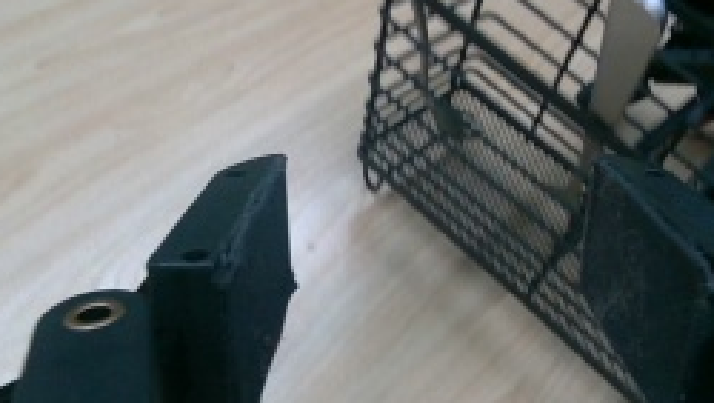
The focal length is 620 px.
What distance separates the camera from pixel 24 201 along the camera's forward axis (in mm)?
295

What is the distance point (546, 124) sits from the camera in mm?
366

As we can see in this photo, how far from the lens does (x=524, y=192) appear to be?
1.077ft

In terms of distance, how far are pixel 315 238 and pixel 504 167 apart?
11.5 cm

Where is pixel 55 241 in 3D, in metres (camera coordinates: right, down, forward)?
(-0.133, 0.018, 0.284)

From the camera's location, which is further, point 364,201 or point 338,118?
point 338,118

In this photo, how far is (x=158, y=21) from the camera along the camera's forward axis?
381mm

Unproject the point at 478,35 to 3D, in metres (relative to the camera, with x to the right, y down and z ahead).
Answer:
(0.039, -0.053, 0.198)

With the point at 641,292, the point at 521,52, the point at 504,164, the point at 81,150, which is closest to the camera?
the point at 641,292

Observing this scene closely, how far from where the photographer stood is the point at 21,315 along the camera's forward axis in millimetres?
261

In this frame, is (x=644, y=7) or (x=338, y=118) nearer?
(x=644, y=7)

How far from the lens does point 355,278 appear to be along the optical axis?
0.287m

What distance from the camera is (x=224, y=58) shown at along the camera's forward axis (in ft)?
1.207

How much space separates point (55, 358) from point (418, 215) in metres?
0.253

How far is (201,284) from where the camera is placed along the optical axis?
77 millimetres

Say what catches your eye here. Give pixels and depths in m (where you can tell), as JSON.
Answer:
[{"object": "flat metal handle", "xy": [624, 32], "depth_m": 0.138}, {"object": "basket", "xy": [512, 155]}]

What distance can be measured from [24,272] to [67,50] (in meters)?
0.144

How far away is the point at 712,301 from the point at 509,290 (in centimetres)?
21.4
